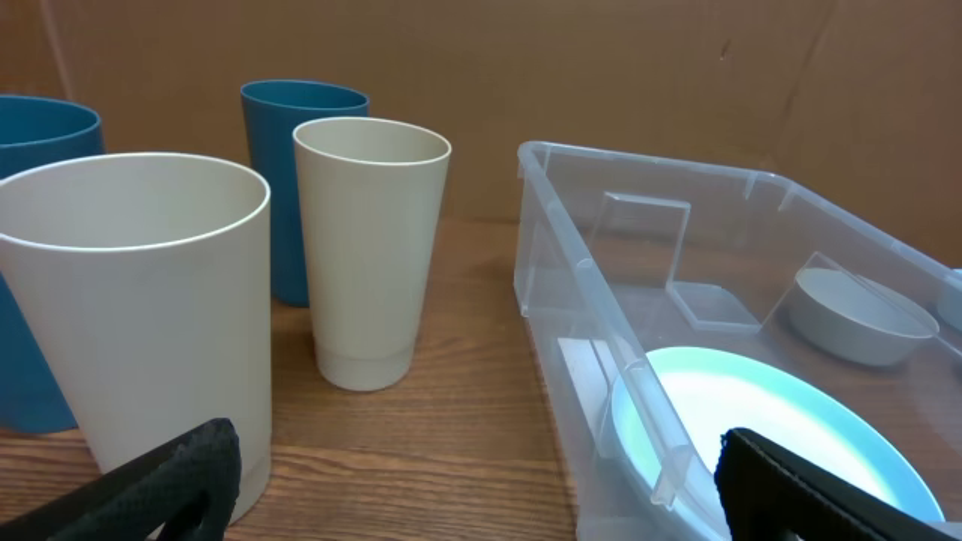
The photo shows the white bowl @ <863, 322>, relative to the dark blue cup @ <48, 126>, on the right.
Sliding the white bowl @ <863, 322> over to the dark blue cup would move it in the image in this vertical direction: up.
